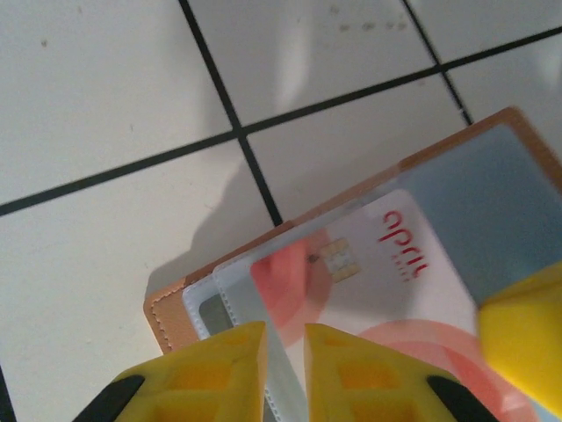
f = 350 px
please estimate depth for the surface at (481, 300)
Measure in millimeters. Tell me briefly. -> The z-distance from the camera to the surface at (481, 300) is 113 mm.
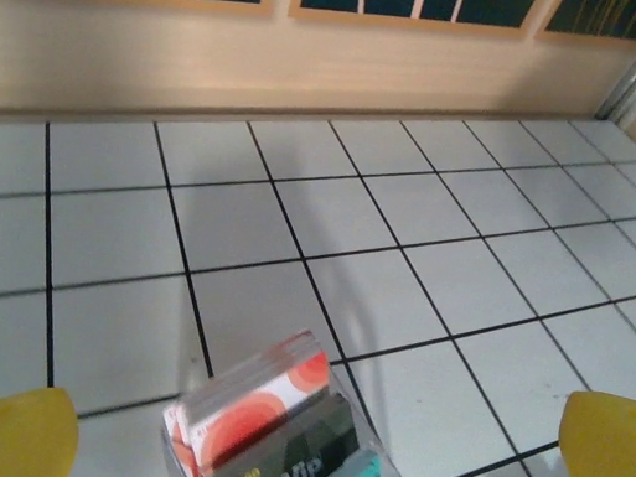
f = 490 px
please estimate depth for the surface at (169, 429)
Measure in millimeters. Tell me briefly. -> The z-distance from the camera to the surface at (169, 429) is 244 mm.
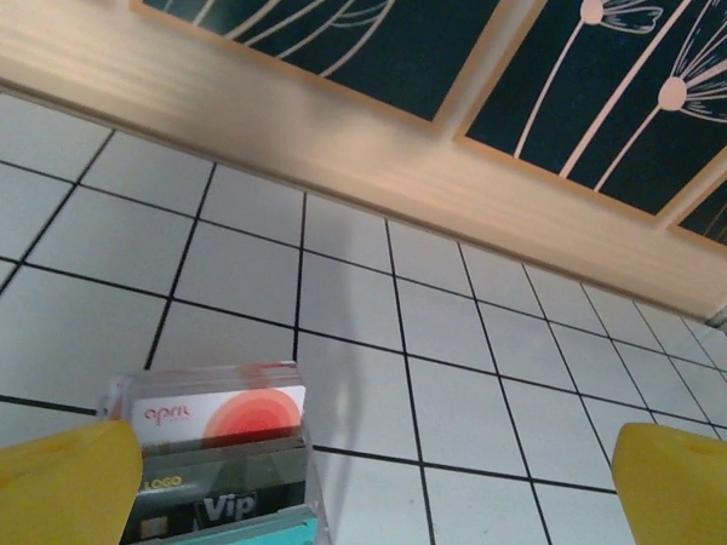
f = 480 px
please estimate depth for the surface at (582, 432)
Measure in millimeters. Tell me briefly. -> The z-distance from the camera to the surface at (582, 432) is 444 mm.
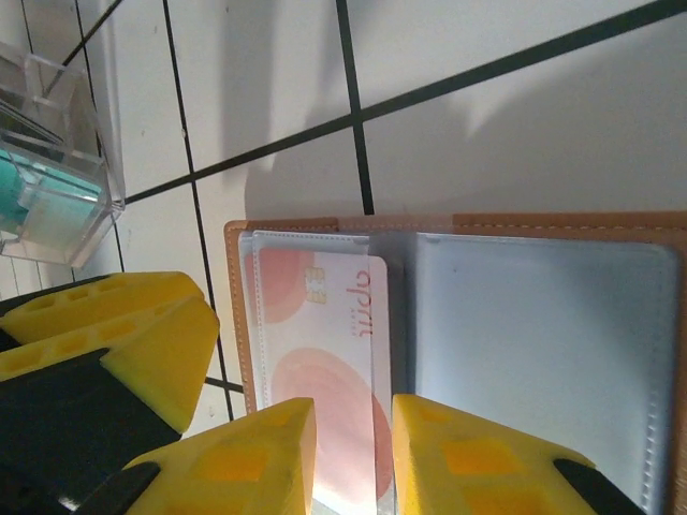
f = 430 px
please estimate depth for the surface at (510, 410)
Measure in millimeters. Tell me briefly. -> The z-distance from the camera to the surface at (510, 410) is 109 mm.
